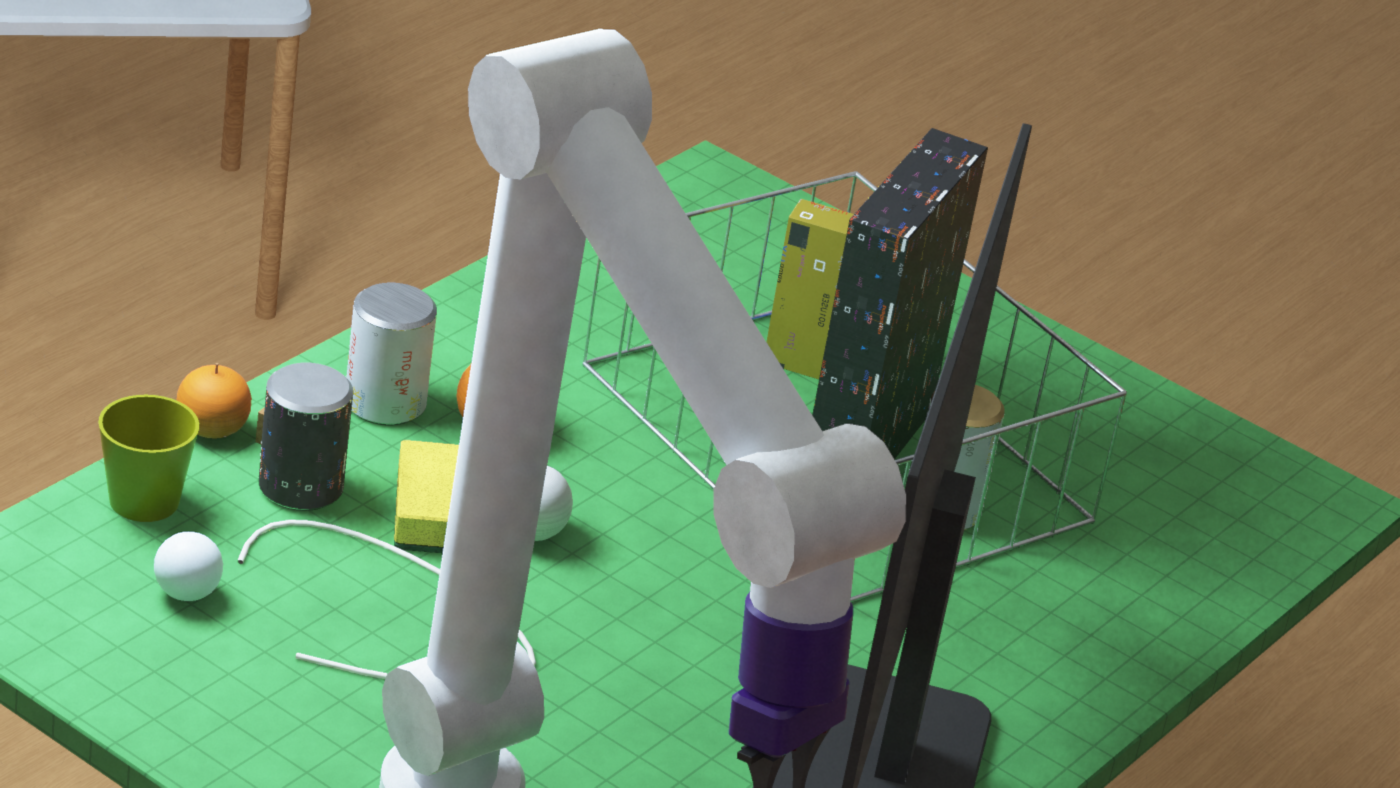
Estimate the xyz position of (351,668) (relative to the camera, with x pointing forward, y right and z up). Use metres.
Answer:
(2.880, -0.283, -0.223)

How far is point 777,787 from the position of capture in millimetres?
2822

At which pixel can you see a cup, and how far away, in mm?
[146,454], 2956 mm

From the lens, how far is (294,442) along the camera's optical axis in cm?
300.9

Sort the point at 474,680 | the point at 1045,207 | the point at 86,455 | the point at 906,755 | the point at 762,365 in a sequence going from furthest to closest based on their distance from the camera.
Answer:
the point at 1045,207
the point at 86,455
the point at 906,755
the point at 474,680
the point at 762,365

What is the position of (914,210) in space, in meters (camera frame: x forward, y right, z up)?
(3.045, 0.184, 0.158)

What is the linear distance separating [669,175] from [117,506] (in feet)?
2.700

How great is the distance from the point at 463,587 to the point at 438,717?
111 mm

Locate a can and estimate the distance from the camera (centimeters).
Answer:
[391, 352], 312.8 centimeters

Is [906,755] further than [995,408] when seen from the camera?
No

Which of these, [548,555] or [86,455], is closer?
[548,555]

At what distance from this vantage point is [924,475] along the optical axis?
8.113 ft

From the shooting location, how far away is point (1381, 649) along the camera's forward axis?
4.480 metres

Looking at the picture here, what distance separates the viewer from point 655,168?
236.1cm

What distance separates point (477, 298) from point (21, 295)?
1.512m

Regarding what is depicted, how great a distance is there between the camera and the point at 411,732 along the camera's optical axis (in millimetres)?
2686

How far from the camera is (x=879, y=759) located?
2839 mm

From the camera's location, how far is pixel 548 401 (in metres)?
2.512

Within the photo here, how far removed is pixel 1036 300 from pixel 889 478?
9.202ft
